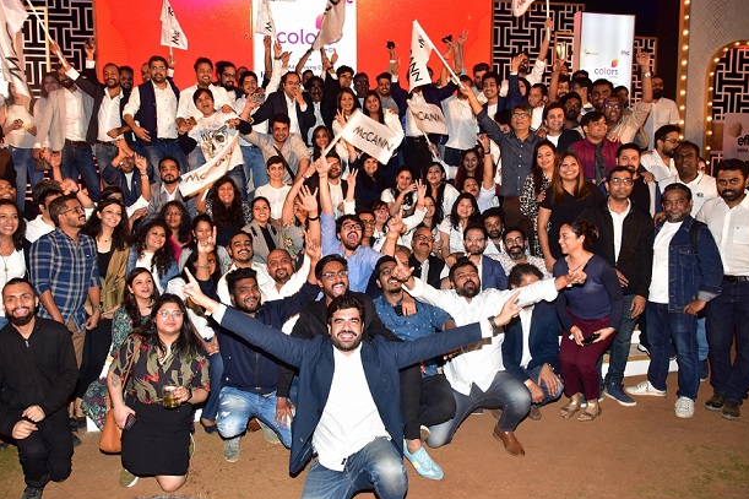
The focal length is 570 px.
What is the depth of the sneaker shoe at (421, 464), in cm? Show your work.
Opposite edges: (404, 444), (435, 480)
Actual size parallel to the image plane ≈ 27.2 cm
Size in the image = sqrt((435 - 404)^2 + (480 - 444)^2) = 48 px
Depth = focal length * actual size / size in the image = 570 * 27.2 / 48 = 323.0 cm
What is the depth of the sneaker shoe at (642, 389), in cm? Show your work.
Opposite edges: (625, 390), (666, 391)
Actual size parallel to the image plane ≈ 31.9 cm
Size in the image = sqrt((666 - 625)^2 + (391 - 390)^2) = 41 px
Depth = focal length * actual size / size in the image = 570 * 31.9 / 41 = 443.5 cm
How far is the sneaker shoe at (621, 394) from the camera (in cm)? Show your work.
Opposite edges: (603, 387), (636, 402)
Actual size parallel to the image plane ≈ 26.7 cm
Size in the image = sqrt((636 - 603)^2 + (402 - 387)^2) = 36 px
Depth = focal length * actual size / size in the image = 570 * 26.7 / 36 = 422.8 cm
